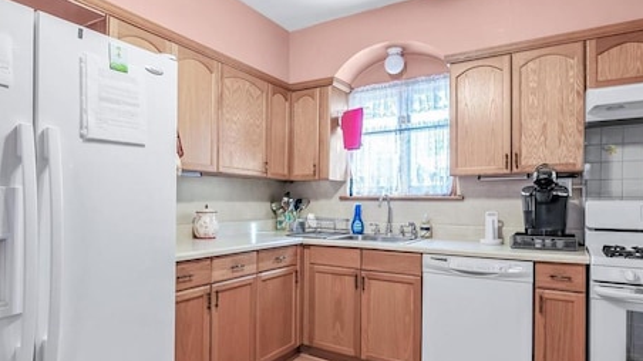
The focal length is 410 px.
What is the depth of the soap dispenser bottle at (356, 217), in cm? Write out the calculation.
Endpoints: (357, 203), (357, 235)
Physical size ≈ 26.8 cm
Apparent size = 235 - 203 = 32 px
Depth = focal length × physical size / apparent size = 410 × 26.8 / 32 = 343.4 cm
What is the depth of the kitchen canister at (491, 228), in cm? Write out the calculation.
Endpoints: (492, 211), (492, 245)
Physical size ≈ 22.8 cm
Apparent size = 245 - 211 = 34 px
Depth = focal length × physical size / apparent size = 410 × 22.8 / 34 = 274.9 cm
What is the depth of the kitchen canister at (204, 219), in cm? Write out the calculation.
Endpoints: (206, 203), (206, 239)
Physical size ≈ 25.3 cm
Apparent size = 239 - 203 = 36 px
Depth = focal length × physical size / apparent size = 410 × 25.3 / 36 = 288.1 cm
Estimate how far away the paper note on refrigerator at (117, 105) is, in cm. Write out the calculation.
Endpoints: (94, 55), (94, 141)
Physical size ≈ 30.0 cm
Apparent size = 141 - 55 = 86 px
Depth = focal length × physical size / apparent size = 410 × 30.0 / 86 = 143.0 cm
